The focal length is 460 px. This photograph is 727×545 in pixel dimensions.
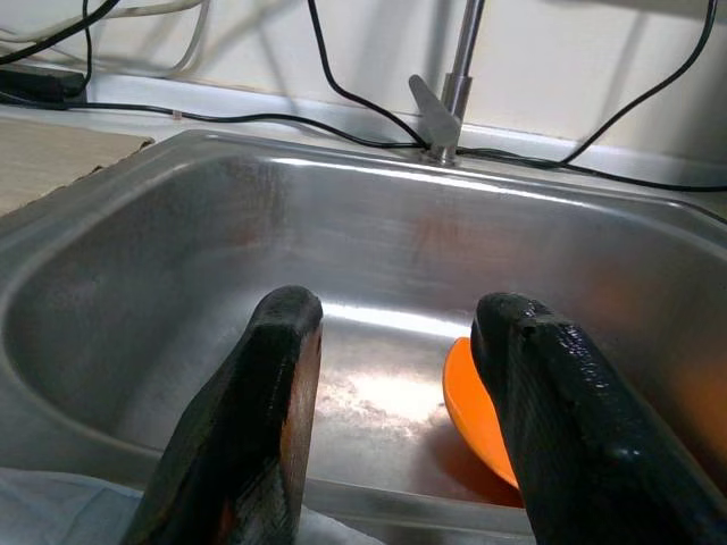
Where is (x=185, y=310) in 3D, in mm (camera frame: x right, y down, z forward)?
(-163, 41, 403)

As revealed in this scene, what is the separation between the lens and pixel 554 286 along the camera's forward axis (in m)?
0.491

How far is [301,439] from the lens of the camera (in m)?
0.074

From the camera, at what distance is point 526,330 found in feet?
0.254

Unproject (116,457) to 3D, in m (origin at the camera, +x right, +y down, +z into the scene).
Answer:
(-0.071, 0.055, 0.126)

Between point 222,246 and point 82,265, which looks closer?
point 82,265

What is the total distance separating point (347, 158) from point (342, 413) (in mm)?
250

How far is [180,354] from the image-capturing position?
0.387m

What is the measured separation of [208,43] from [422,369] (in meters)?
0.431

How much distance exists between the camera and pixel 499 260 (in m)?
0.491

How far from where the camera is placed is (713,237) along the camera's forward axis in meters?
0.417

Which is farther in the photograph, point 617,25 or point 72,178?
point 617,25

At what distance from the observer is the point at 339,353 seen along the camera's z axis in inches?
18.31

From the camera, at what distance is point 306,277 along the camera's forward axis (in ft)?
1.626

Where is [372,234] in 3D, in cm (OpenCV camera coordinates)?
(0.6, -3.2, 48.2)

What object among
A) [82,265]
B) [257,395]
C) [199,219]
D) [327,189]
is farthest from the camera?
[327,189]

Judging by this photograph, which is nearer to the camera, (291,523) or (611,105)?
(291,523)

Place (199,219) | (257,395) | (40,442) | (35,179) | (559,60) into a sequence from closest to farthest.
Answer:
(257,395) < (40,442) < (35,179) < (199,219) < (559,60)

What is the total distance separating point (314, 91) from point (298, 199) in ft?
0.511

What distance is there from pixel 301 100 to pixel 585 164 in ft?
1.157

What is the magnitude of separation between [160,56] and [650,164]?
60.0cm

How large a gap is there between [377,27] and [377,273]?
27.2cm

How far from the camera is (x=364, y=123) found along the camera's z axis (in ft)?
1.746
